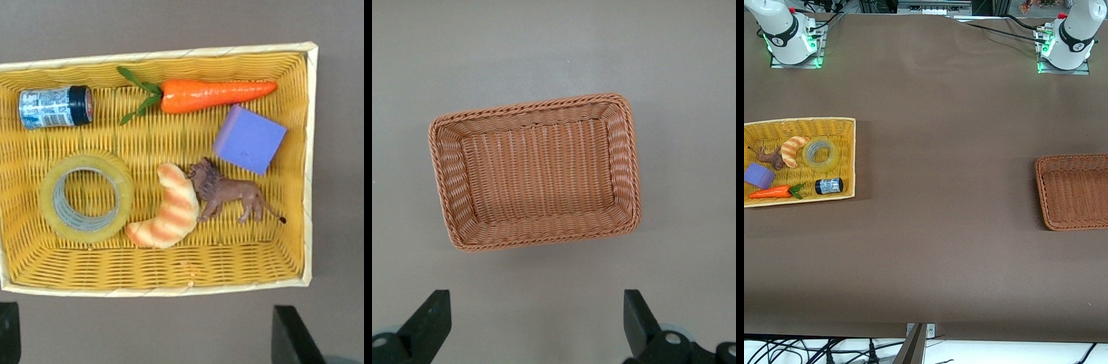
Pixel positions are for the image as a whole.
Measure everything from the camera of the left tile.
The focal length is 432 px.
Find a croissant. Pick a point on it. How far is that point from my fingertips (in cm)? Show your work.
Where the fingertips would meet: pixel (150, 315), depth ≈ 16.4 cm
Croissant: pixel (166, 209), depth ≈ 54.6 cm
Forward = object depth - fingertip depth = 54.6 - 16.4 = 38.2 cm
Right of the fingertips ≈ -0.5 cm
Down from the fingertips ≈ 0.5 cm
Distance = sqrt(forward^2 + right^2 + down^2) = sqrt(38.2^2 + (-0.5)^2 + 0.5^2) = 38.2 cm
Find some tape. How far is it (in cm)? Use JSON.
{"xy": [86, 199], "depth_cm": 57.6}
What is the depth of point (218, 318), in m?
0.607
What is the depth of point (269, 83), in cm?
52.4
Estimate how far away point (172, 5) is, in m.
0.525
